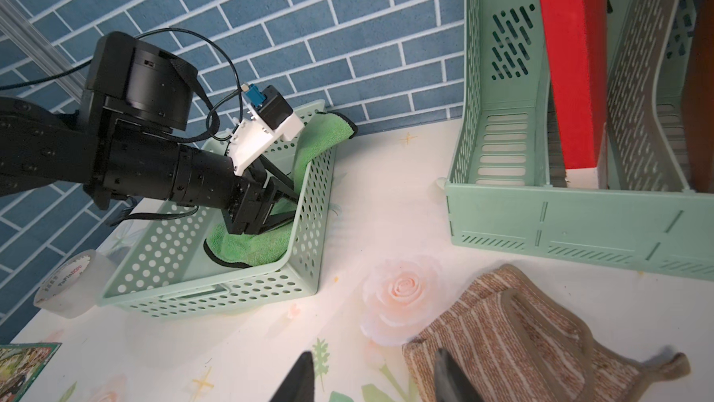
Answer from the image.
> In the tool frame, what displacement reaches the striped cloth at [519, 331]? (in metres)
It's 0.120 metres right, 0.091 metres down and 0.088 metres forward in the gripper's frame.
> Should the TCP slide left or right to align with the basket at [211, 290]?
Left, that's it.
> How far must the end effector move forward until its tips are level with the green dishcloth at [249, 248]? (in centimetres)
It's 26.0 centimetres.
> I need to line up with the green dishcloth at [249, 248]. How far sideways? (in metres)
About 0.172 metres left, I think.
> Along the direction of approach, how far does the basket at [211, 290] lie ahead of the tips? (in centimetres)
16.1 centimetres or so.
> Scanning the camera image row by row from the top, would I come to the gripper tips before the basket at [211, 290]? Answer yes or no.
No.
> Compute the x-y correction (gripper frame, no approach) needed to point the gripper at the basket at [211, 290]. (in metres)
Aligning the claw with the basket at [211, 290] in the gripper's own frame takes 0.171 metres left and 0.123 metres down.
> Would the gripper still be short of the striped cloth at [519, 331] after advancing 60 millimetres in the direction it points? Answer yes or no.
Yes.
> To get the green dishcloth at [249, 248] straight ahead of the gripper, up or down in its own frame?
It's down.
